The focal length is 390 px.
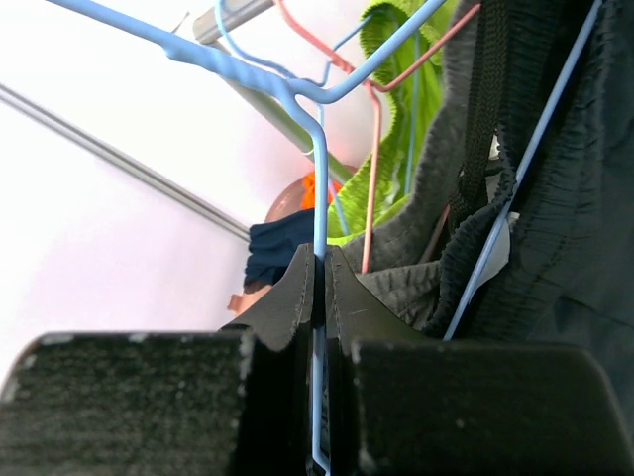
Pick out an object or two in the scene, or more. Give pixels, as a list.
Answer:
- dark shorts (584, 198)

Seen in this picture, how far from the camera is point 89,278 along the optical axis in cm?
84.0

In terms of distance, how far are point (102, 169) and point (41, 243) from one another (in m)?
0.226

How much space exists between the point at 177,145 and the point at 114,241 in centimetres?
30.3

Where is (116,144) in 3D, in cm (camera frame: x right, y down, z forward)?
(-42.2, -18.4, 80.4)

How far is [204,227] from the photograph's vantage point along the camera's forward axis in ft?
3.280

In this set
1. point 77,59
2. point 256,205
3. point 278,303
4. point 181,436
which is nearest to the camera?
point 181,436

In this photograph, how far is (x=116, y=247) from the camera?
0.900 m

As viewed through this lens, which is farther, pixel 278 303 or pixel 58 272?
pixel 58 272

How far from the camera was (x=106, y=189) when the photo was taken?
0.915 meters

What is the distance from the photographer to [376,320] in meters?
0.081

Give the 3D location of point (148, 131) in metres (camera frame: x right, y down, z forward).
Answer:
(-0.335, -0.198, 0.758)

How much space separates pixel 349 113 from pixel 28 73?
58.3 cm

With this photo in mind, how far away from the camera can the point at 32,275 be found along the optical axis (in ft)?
2.502

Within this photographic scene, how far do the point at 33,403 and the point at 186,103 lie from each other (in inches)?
28.61

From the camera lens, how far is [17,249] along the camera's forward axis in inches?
29.73

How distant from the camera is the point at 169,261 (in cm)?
99.1

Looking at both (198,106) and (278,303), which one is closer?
(278,303)
